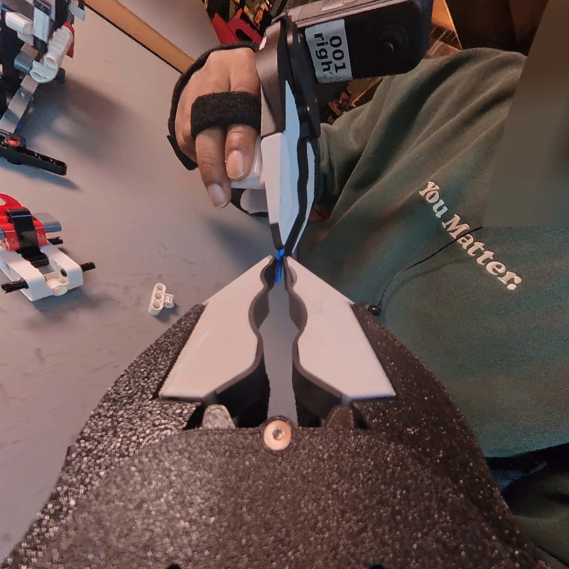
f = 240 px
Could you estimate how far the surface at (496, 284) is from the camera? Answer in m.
0.204 m
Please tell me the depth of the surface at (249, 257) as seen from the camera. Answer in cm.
28.0 cm
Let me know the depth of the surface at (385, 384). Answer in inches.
2.6 in
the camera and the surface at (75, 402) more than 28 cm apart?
No
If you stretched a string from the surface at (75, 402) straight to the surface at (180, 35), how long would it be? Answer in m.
0.728 m
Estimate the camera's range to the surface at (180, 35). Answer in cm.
51.7 cm
